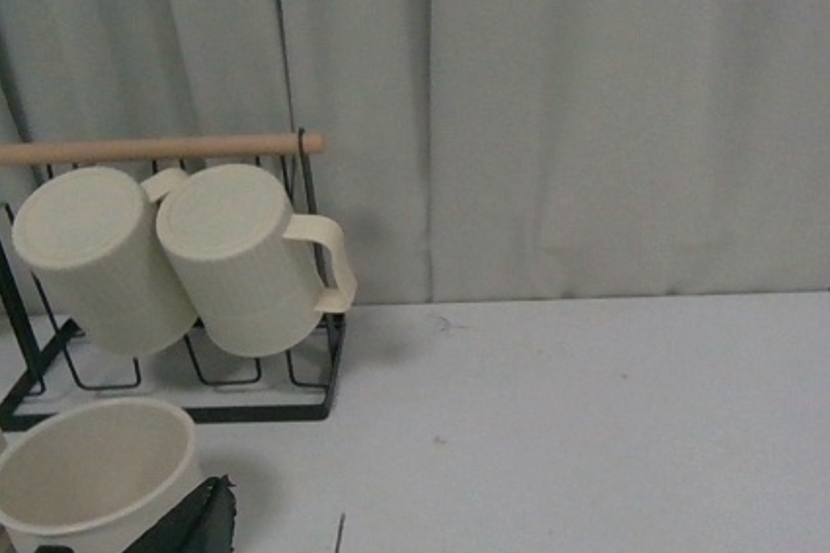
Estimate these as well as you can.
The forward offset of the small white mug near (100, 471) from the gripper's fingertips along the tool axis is 23 cm.
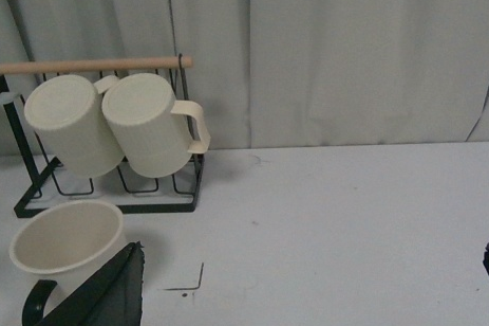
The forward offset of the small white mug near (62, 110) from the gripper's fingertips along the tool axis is 32 cm.
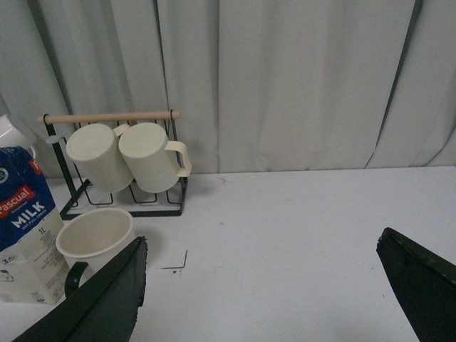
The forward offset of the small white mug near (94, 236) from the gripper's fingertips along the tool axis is 23 cm.
